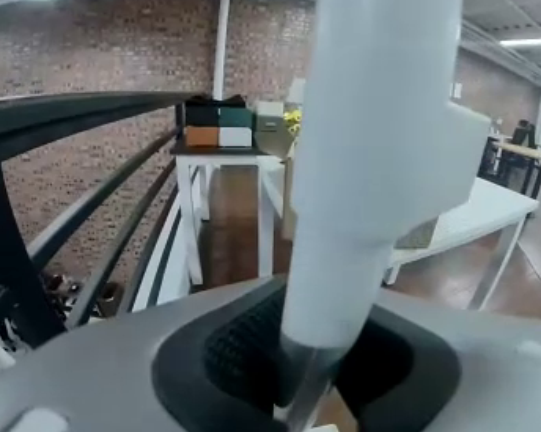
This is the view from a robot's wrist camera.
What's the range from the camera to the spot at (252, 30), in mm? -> Somewhere near 2541 mm.
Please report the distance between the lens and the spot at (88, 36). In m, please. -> It's 2.094 m away.
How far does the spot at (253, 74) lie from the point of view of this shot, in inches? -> Around 111.0 in.
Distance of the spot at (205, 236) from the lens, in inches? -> About 70.2 in.
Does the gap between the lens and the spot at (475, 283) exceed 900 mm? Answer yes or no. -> yes
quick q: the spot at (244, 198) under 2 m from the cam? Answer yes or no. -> no
